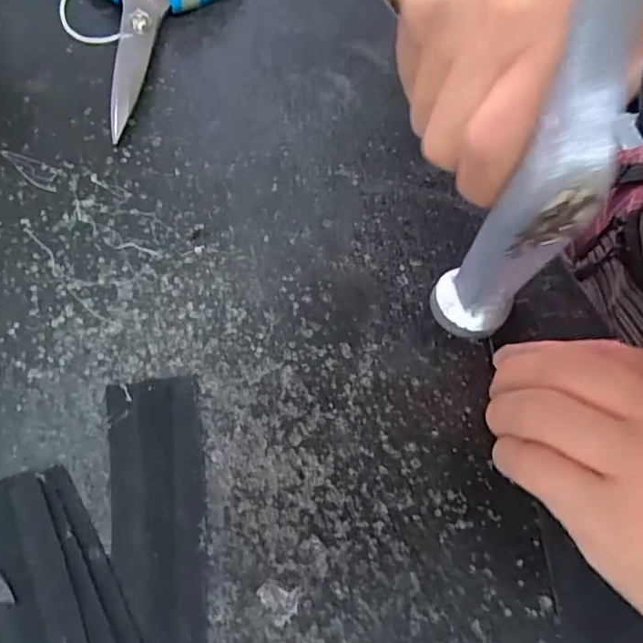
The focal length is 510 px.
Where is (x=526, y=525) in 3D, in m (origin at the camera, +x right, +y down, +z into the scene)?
(0.075, 0.077, 0.196)

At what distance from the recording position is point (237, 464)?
0.186 m

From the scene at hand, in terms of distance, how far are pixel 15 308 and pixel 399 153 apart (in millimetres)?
195

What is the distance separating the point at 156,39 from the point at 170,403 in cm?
20.1

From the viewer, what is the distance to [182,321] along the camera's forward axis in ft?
0.678

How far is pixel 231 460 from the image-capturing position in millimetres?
186

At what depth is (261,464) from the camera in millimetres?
187

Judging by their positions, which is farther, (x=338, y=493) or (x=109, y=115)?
(x=109, y=115)

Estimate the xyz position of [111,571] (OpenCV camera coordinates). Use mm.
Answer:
(-70, 83, 159)

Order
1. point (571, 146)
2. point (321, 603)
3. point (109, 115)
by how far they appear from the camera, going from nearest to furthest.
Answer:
point (571, 146)
point (321, 603)
point (109, 115)

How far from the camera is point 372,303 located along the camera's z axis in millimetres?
228

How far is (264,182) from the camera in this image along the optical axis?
247mm

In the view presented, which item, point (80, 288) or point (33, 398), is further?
point (80, 288)

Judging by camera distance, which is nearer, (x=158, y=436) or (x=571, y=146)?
(x=571, y=146)

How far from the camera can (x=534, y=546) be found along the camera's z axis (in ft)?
0.634

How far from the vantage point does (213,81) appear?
26.9cm

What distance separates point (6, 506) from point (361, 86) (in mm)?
262

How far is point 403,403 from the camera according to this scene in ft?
0.687

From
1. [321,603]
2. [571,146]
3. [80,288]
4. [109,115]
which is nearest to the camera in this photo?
[571,146]

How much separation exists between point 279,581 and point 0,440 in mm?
111

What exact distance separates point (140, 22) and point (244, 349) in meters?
0.187

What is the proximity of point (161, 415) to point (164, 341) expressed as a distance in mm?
32

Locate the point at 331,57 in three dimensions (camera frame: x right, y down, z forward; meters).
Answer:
(0.004, -0.145, 0.292)
